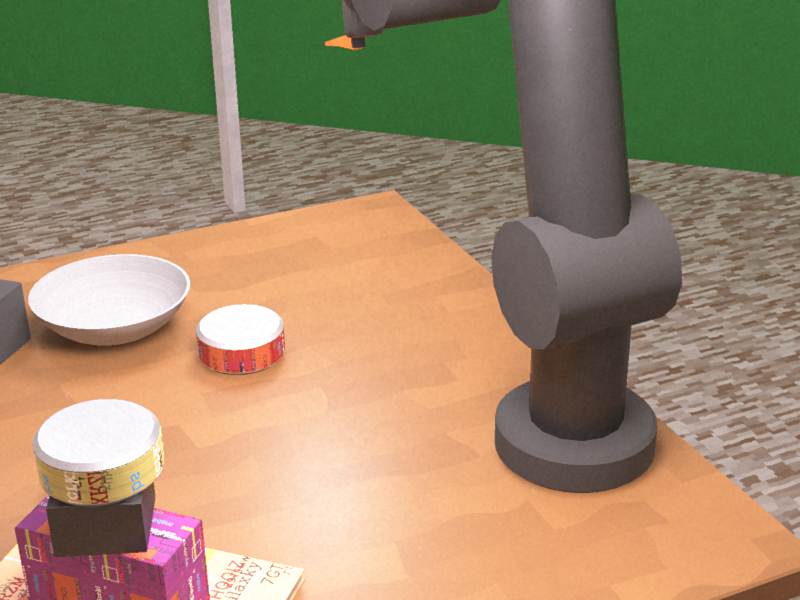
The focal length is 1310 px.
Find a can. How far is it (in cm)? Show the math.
Pixel: (240, 339)
Edge pixels: (197, 340), (284, 340)
Size in the image = 284 - 197 = 87 px
True size ≈ 8.3 cm
Depth = focal length · true size / size in the image = 1310 · 8.3 / 87 = 125.0 cm
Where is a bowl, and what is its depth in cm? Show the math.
Pixel: (110, 298)
Edge pixels: (31, 307), (186, 293)
Size in the image = √((186 - 31)² + (307 - 293)²) = 156 px
True size ≈ 15.4 cm
Depth = focal length · true size / size in the image = 1310 · 15.4 / 156 = 129.3 cm
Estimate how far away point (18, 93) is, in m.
4.79
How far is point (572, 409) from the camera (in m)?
1.08
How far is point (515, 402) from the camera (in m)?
1.15
